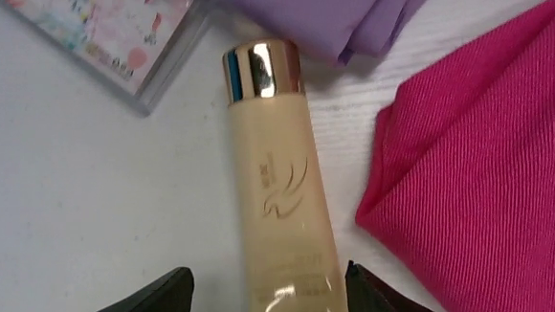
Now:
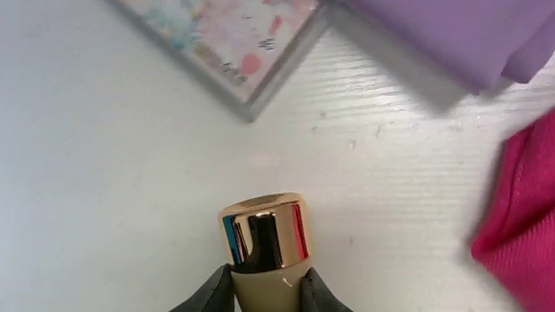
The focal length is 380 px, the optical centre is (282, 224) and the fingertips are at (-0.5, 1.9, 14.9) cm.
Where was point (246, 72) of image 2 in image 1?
[133, 66]
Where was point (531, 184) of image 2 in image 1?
[395, 147]
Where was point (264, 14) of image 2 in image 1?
[146, 13]
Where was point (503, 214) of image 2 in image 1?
[378, 180]
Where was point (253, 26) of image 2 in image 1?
[136, 24]
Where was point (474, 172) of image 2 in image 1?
[354, 147]
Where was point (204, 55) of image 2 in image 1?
[94, 53]
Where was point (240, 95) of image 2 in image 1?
[130, 88]
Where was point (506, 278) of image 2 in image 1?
[383, 235]
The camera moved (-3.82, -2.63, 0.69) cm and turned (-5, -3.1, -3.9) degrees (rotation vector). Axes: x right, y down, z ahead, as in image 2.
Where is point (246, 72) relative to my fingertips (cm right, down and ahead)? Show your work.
Match in image 1: (133, 66)
Lens distortion: small
Without the rotation = (133, 66) rotated by (5, 3.1, 3.9) degrees = (163, 20)
Shift in x = 163 - 246 = -83 px
Pixels from centre = 163 - 282 = -119 px
Depth = (focal length * move right - pixels from centre * move ahead) / shift = (380 * (-3.82) - (-119) * 0.69) / (-83) = (-1451.6 - (-82.11)) / (-83) = -1369.49 / (-83) = 16.5 cm
Right of the camera = (x - centre x) * depth / focal length = (246 - 282) * 16.5 / 380 = -1.6 cm
Down from the camera = (y - centre y) * depth / focal length = (72 - 224) * 16.5 / 380 = -6.6 cm
Offset = (right, down, depth) - fingertips = (-1.6, -6.6, 16.5) - (-0.5, 1.9, 14.9) = (-1.1, -8.5, 1.6) cm
Between the fingers? no
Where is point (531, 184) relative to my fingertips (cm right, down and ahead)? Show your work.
Match in image 1: (395, 147)
Lens distortion: small
Without the rotation = (395, 147) rotated by (5, 3.1, 3.9) degrees = (427, 119)
Shift in x = 427 - 531 = -104 px
Pixels from centre = 427 - 282 = 145 px
Depth = (focal length * move right - pixels from centre * move ahead) / shift = (380 * (-3.82) - 145 * 0.69) / (-104) = (-1451.6 - 100.05) / (-104) = -1551.65 / (-104) = 14.9 cm
Right of the camera = (x - centre x) * depth / focal length = (531 - 282) * 14.9 / 380 = 9.8 cm
Down from the camera = (y - centre y) * depth / focal length = (184 - 224) * 14.9 / 380 = -1.6 cm
Offset = (right, down, depth) - fingertips = (9.8, -1.6, 14.9) - (-0.5, 1.9, 14.9) = (10.3, -3.5, 0.0) cm
Between the fingers? no
